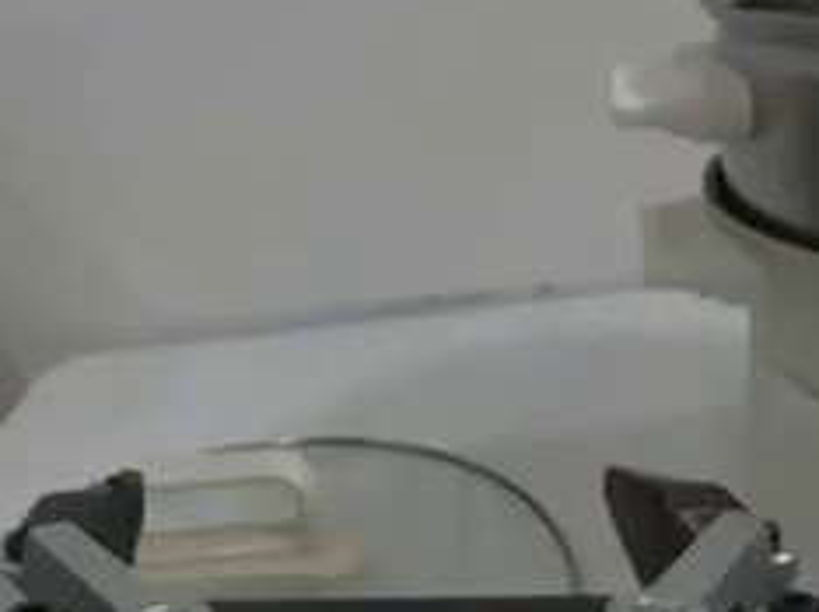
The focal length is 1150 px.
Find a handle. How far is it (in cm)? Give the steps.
Pixel: (684, 96)
Opposite edges: (614, 94), (750, 94)
Apparent size = 750 − 614 = 136 px
Actual size ≈ 4.6 cm
Distance from the camera = focal length × actual size ÷ apparent size = 1150 × 4.6 ÷ 136 = 38.9 cm
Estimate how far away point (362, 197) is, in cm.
75.7
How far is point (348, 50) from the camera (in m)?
0.73
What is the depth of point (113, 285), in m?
0.79
